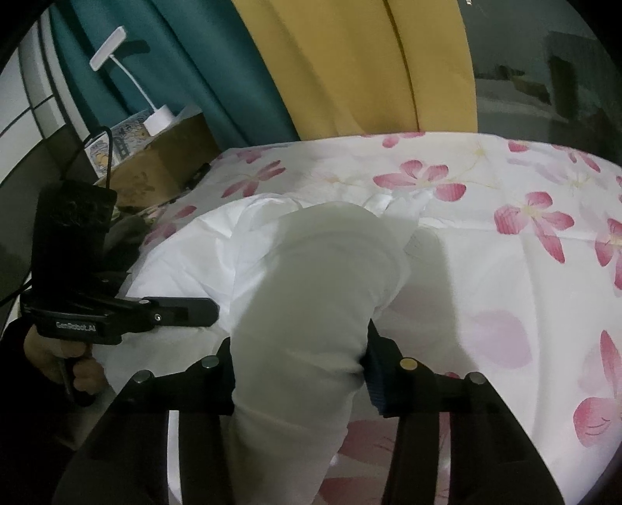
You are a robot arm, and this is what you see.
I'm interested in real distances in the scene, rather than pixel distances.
Query: What is the distance between the point at (183, 157) and the point at (393, 413), measured point to point? Write numbers in words.
Result: Fifty-four centimetres
Query: Which of these two is further from the camera: the point at (184, 151), the point at (385, 97)?
Result: The point at (184, 151)
Query: distance camera the point at (393, 413)
Write numbers in words.
Result: Six centimetres
Query: Is the point at (385, 385) nearer to the point the photo was taken from than the point at (193, 194)? Return a boolean.
Result: True
Query: Which object lies further away from the lens, the point at (433, 143) or the point at (183, 157)?
Result: The point at (183, 157)
